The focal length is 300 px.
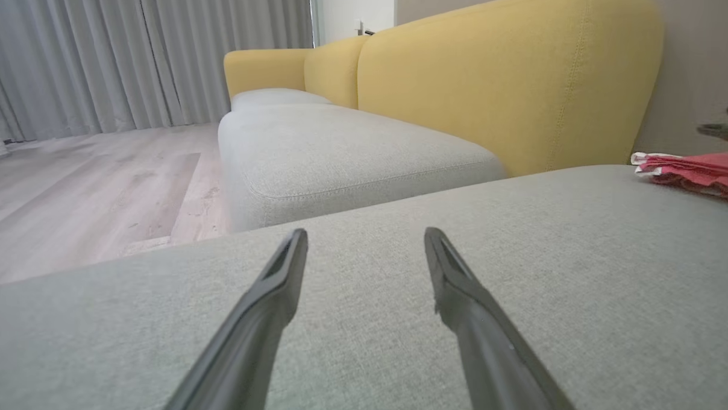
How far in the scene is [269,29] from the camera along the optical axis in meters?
3.056

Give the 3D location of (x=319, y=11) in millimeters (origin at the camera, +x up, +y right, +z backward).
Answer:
(1861, -424, -2846)

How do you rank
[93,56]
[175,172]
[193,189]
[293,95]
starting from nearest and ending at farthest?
[193,189] < [175,172] < [293,95] < [93,56]

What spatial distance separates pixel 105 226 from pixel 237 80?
1764 mm

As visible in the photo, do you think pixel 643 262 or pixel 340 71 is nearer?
pixel 643 262

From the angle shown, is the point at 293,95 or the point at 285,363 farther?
the point at 293,95

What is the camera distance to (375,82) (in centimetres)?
132.0

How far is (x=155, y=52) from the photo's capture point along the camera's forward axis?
275.3 cm

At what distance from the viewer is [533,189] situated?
35.8 centimetres

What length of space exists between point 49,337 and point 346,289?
172 mm

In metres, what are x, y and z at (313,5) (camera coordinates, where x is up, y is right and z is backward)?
(2.018, -0.509, -2.999)

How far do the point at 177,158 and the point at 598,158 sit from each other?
2.121 metres

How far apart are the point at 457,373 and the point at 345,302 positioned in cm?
7.2

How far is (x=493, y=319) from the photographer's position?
70 mm

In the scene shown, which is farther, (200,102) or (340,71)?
(200,102)

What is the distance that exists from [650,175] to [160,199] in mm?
1569

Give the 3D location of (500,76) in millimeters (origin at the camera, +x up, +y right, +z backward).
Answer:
(298, 316, -684)

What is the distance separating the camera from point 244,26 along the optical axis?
2964 mm

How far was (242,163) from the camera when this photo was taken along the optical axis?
0.612 m

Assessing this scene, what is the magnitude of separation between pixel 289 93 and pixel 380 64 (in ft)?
3.379

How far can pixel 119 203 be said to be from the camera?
1257mm

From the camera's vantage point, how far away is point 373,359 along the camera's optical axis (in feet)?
0.448

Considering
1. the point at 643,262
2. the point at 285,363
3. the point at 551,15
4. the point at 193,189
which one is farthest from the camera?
the point at 193,189
